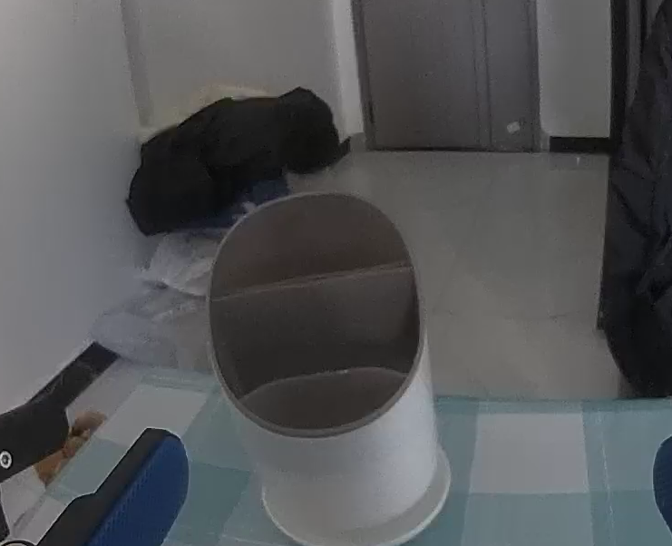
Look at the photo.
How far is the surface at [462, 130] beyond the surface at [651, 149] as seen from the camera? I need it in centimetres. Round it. About 209 cm further away.
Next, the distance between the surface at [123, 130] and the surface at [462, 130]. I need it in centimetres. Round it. Roughly 168 cm.
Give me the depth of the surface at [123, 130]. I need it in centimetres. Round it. Roughly 131 cm.
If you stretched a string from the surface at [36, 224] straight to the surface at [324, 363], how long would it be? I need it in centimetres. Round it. About 104 cm, straight-line.
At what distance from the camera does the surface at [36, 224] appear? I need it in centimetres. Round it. Close to 110 cm.
